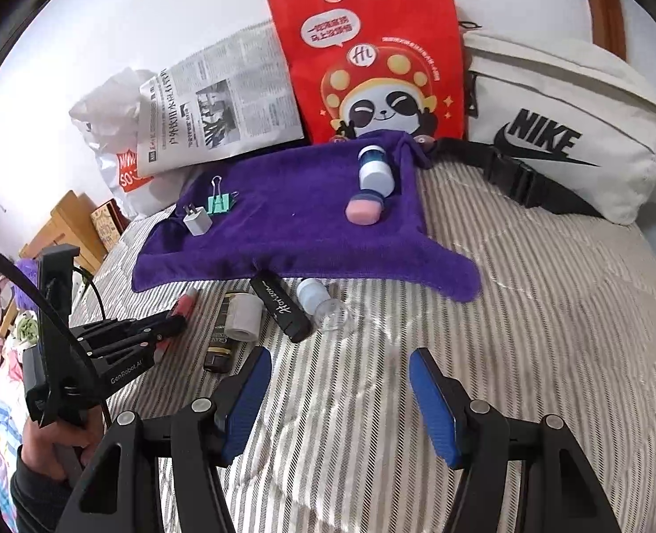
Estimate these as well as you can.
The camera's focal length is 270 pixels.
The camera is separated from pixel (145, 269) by 29 centimetres.
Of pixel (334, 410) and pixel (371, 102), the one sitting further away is pixel (371, 102).
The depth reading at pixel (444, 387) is 8 centimetres.
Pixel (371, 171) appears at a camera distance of 27 centimetres.
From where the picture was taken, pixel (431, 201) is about 28 centimetres away.
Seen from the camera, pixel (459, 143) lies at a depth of 31 centimetres.
